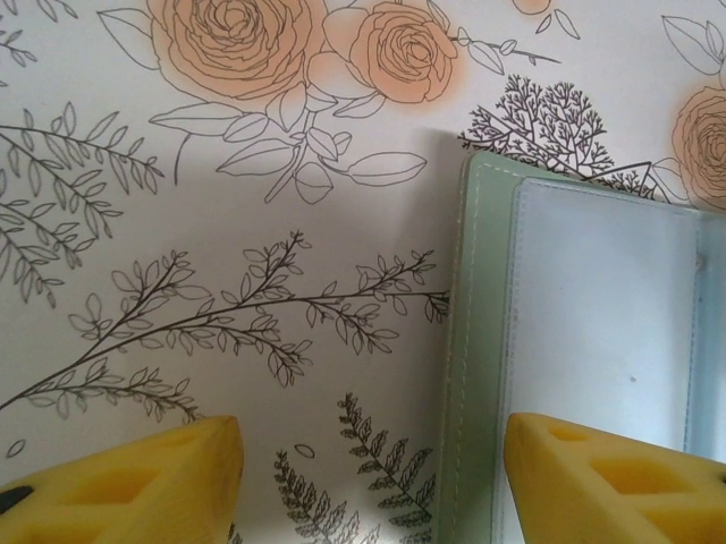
estimated 3D distance, pixel (202, 499) to the card holder seen at (590, 341) (cm): 9.6
the card holder seen at (590, 341) camera distance (cm): 11.3
depth reading for pixel (202, 499) (cm): 7.4
